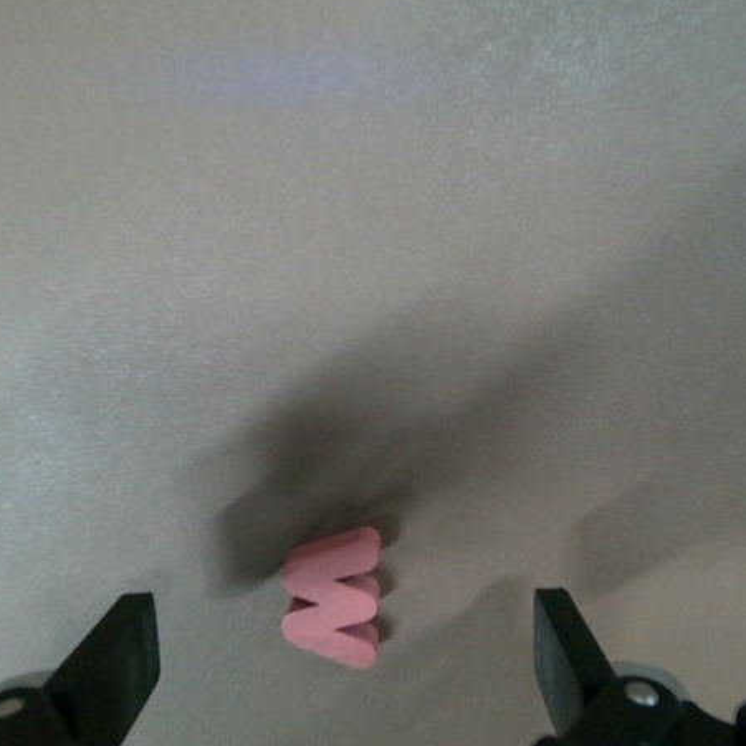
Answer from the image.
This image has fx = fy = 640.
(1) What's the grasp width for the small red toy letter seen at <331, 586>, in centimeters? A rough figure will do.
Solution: 2 centimeters
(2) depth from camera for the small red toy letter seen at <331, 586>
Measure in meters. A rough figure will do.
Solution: 0.16 meters
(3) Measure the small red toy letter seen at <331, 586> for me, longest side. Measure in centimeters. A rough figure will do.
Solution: 3 centimeters
